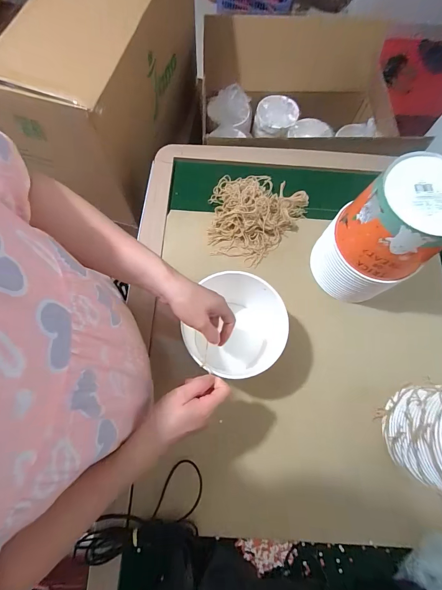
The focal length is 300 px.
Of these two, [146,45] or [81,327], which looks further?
[146,45]

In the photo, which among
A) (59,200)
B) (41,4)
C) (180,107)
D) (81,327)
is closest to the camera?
(81,327)

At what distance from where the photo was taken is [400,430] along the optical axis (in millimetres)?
499

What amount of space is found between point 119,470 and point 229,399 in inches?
10.40

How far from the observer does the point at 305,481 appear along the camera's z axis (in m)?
0.527

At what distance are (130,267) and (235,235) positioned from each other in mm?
324

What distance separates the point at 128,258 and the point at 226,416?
1.133 feet

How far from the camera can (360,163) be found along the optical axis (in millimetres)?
726

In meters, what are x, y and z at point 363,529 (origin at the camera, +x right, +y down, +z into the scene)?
(0.232, 0.381, 0.503)

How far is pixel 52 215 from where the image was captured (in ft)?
1.114

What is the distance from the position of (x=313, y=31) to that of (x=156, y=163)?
0.940 meters

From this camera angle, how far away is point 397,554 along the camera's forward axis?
509mm

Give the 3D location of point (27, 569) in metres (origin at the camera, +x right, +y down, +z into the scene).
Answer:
(-0.195, 0.275, 0.309)

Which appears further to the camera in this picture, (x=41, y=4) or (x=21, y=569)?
(x=41, y=4)

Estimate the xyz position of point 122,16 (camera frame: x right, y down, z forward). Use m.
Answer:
(-0.211, -0.597, 0.635)

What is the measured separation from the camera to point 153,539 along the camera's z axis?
0.486 m

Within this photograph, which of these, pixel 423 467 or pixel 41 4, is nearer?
pixel 423 467

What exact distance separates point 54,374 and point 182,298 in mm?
166

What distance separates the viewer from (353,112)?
1.245m

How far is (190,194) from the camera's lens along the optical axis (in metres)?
0.688

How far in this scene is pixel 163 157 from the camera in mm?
716

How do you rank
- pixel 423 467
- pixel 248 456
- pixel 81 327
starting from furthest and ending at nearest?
1. pixel 248 456
2. pixel 423 467
3. pixel 81 327

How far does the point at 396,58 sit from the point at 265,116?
4.762ft
